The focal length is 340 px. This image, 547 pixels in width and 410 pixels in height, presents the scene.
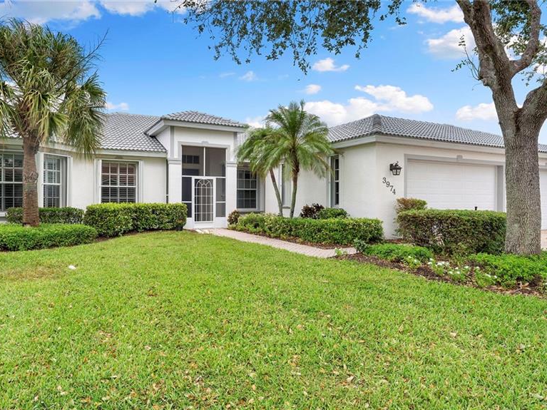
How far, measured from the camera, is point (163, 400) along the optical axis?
2.75 metres

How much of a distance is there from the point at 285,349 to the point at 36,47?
10734 millimetres

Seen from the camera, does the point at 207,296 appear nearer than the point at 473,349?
No

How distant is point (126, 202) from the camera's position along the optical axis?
13342mm

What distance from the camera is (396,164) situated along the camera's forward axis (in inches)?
504

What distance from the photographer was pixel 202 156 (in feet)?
50.9

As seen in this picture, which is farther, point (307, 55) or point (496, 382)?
point (307, 55)

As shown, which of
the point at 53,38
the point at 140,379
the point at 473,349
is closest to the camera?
the point at 140,379

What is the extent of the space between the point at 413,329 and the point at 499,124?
5.87 meters

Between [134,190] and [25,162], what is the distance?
4.95 metres

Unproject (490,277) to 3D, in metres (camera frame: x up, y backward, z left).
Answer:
(-1.28, -6.36, -3.82)

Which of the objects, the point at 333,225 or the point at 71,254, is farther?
the point at 333,225

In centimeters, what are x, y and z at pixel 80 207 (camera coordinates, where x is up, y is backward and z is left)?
(-9, -1308, 786)

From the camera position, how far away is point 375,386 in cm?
310

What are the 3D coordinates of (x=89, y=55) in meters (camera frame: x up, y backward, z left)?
(4.62, -9.98, 5.72)

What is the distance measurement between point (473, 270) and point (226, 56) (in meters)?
7.73

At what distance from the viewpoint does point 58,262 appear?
7112 millimetres

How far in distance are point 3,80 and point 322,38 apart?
9232 millimetres

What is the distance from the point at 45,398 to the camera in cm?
262

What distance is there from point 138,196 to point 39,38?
22.5 feet

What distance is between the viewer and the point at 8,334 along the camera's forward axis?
3606mm

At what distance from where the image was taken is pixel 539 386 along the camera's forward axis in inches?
127

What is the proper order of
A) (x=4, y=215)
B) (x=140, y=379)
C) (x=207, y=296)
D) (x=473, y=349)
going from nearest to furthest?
(x=140, y=379) < (x=473, y=349) < (x=207, y=296) < (x=4, y=215)
